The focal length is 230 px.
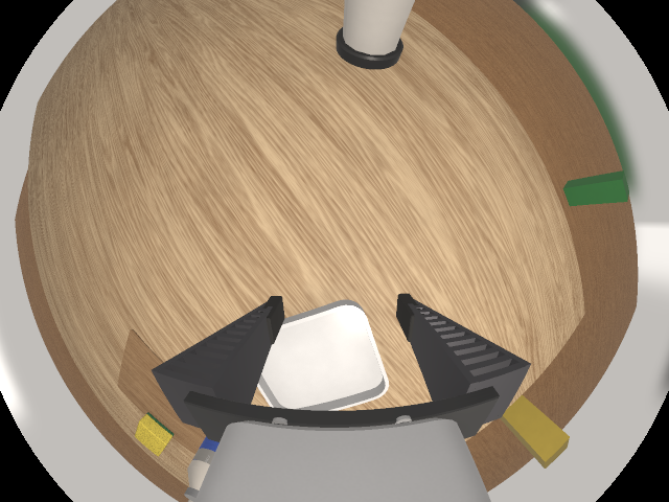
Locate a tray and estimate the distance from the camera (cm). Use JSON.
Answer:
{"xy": [324, 361], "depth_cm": 24.4}

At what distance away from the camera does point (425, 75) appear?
0.735ft

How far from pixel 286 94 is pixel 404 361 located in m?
0.36

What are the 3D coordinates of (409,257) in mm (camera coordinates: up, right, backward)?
(-8, 83, -240)

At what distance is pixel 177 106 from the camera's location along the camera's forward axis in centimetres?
22.0

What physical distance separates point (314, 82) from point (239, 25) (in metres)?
0.20

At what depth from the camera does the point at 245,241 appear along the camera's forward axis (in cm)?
23.6

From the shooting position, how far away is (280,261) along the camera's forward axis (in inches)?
9.37

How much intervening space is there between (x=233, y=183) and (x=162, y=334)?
0.24 meters

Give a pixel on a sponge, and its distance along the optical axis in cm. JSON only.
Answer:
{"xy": [157, 430], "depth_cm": 23.2}

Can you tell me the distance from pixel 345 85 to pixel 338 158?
10.3 cm

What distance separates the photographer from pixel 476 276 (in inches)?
9.60

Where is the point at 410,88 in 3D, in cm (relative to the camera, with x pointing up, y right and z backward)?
(20.9, 9.7, -22.6)

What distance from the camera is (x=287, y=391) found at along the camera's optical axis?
0.25 meters

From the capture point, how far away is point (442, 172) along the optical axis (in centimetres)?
23.4

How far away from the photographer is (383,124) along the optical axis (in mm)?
229
